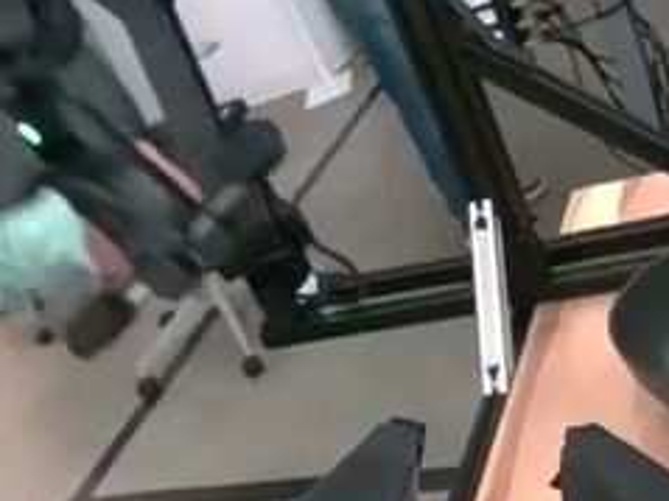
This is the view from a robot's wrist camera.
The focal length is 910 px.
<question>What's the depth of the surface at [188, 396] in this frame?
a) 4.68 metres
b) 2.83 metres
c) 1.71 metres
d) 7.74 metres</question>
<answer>b)</answer>
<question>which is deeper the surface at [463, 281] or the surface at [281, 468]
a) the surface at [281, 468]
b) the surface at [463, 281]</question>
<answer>a)</answer>
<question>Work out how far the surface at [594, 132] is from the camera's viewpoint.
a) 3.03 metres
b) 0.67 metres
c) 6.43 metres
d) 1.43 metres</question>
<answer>b)</answer>
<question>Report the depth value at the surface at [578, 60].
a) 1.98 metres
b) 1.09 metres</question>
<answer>a)</answer>
